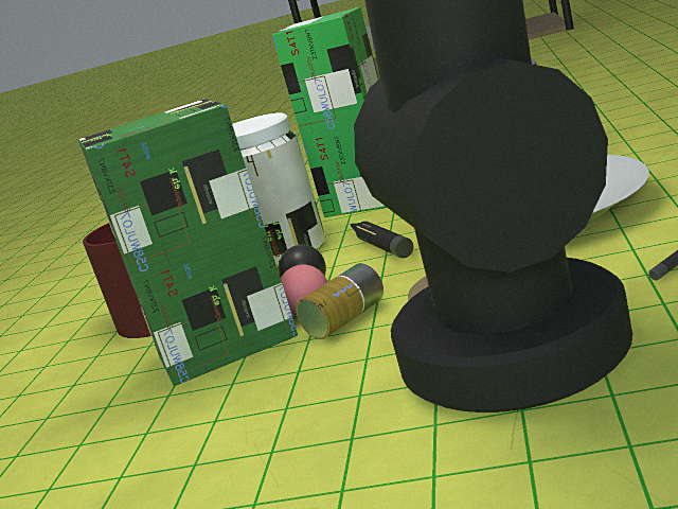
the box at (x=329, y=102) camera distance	85.4 cm.
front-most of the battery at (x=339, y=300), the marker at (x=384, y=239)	The battery.
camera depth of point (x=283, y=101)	178.8 cm.
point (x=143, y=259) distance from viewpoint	58.3 cm.
